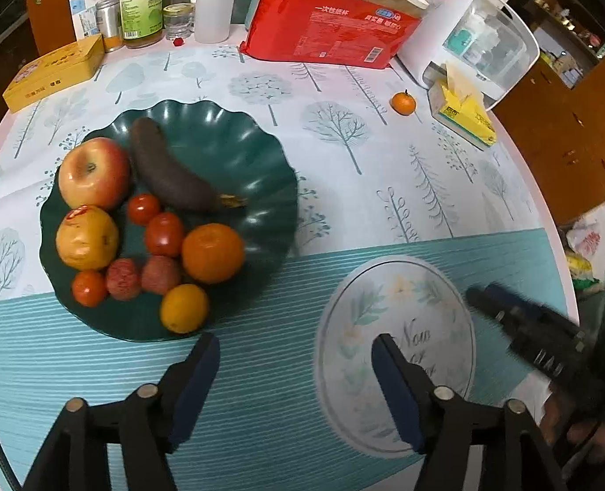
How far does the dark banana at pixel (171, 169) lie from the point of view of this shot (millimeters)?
About 198 mm.
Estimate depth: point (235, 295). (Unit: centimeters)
About 19.2 cm.
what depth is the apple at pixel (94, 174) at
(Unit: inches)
About 6.4 in.
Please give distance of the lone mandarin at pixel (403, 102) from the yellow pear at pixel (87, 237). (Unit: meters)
About 0.435 m.
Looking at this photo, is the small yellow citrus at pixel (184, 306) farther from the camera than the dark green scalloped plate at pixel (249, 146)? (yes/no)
No.
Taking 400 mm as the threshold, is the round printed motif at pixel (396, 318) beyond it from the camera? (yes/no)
No.
